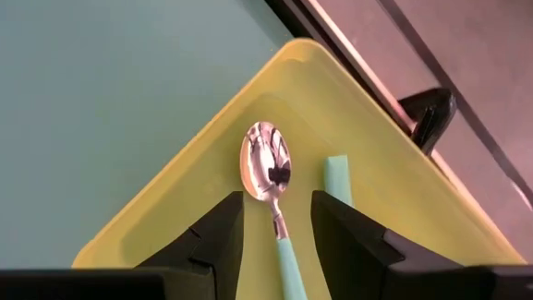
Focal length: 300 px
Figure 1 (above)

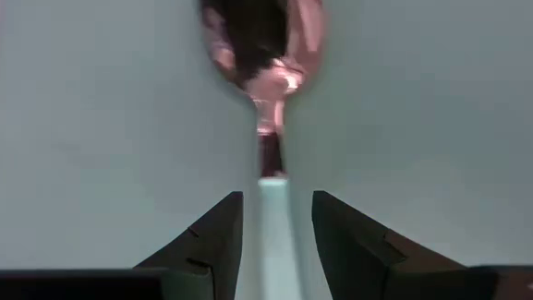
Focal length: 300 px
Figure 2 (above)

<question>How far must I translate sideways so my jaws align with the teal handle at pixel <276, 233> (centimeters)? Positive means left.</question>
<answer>0.2</answer>
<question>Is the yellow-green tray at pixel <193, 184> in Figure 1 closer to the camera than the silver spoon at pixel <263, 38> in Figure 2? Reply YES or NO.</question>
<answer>NO</answer>
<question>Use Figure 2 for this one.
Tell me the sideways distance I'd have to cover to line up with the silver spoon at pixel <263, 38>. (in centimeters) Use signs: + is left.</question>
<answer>0.8</answer>
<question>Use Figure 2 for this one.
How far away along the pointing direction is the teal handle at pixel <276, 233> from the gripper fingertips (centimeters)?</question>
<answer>1.1</answer>
